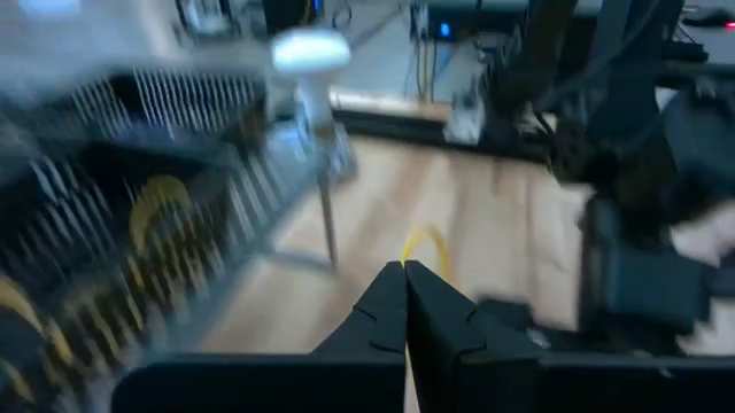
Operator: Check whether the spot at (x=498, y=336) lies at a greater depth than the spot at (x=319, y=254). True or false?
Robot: False
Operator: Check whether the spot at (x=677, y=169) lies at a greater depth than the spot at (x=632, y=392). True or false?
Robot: True
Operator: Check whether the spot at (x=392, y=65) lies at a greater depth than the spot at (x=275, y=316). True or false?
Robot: True
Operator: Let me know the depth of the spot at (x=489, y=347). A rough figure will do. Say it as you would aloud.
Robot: Six centimetres
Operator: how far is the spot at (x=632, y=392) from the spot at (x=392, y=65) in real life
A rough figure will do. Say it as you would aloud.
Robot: Three hundred sixty-two centimetres
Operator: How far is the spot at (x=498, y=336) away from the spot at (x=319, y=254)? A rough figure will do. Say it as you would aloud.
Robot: Thirty-five centimetres
